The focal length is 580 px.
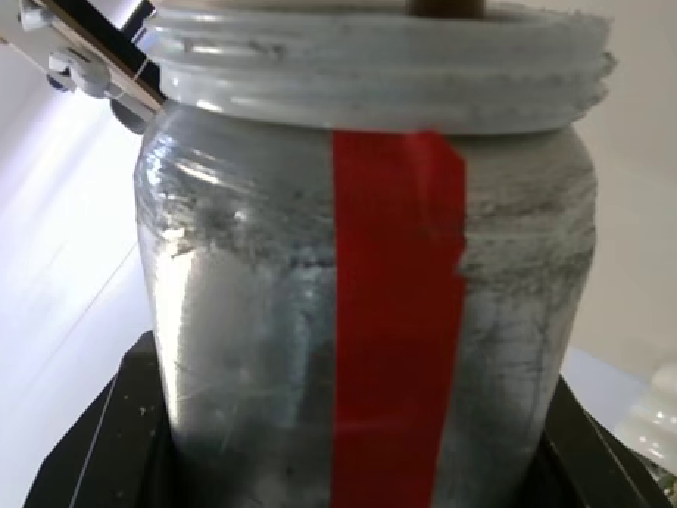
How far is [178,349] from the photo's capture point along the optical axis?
58 mm

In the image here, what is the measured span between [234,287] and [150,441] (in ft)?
0.067

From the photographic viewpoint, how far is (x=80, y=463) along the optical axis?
0.190ft

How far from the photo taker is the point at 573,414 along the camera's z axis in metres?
0.070

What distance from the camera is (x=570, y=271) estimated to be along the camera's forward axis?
6.0 centimetres

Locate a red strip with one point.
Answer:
(392, 377)

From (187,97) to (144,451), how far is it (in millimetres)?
37

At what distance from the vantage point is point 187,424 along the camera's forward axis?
0.060m

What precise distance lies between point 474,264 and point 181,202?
0.095 ft

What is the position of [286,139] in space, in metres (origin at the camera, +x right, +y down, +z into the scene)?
(-0.005, -0.011, 0.055)

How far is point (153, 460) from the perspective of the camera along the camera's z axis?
0.059 meters

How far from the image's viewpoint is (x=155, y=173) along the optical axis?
59 millimetres

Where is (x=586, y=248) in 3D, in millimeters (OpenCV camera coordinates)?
(25, -1, 61)

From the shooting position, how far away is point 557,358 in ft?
0.204
